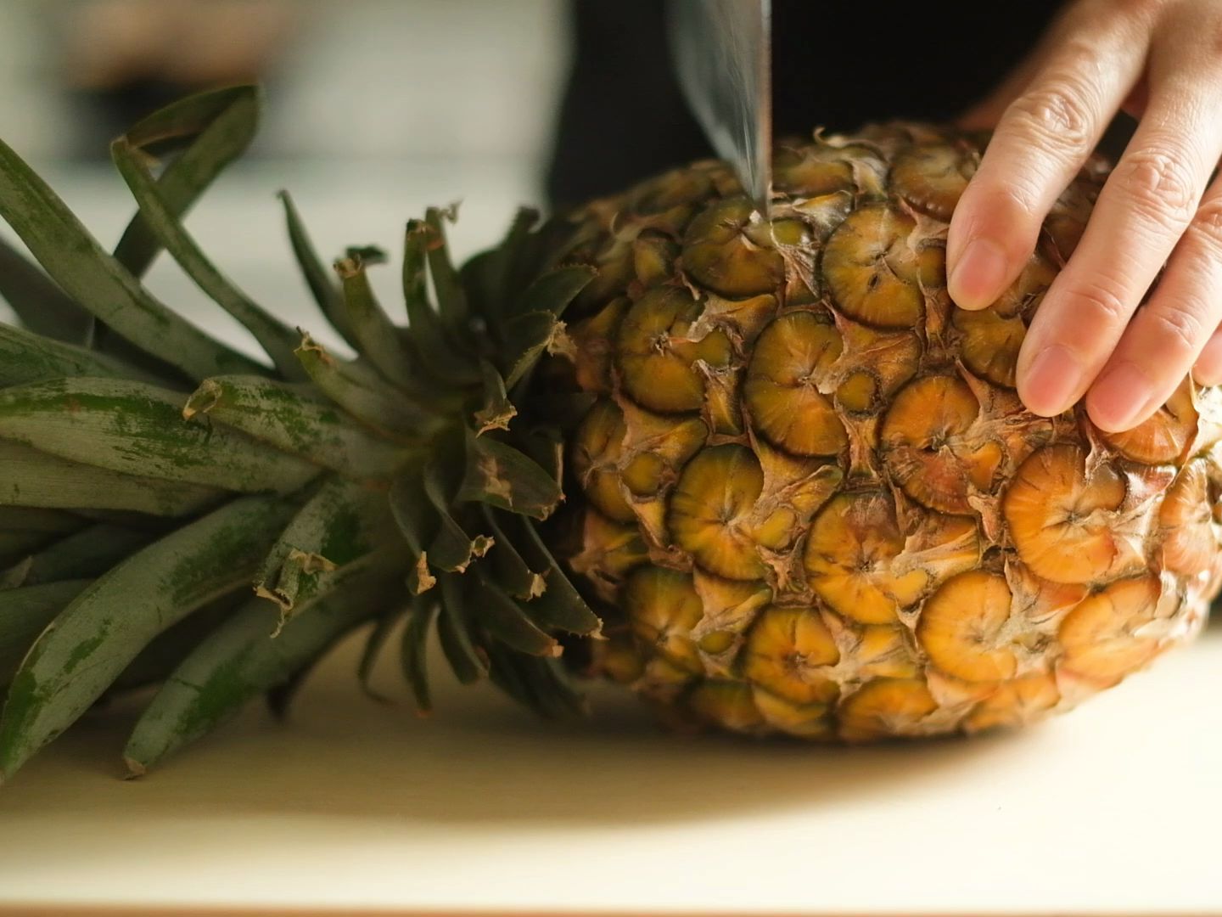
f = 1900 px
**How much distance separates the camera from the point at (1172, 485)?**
0.351 metres

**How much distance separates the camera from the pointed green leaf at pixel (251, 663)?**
0.371 metres

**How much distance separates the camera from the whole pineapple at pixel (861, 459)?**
0.343 metres

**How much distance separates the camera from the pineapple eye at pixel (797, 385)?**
0.343 metres

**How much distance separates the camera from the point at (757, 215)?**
0.360 metres

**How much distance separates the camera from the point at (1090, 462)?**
0.342 metres

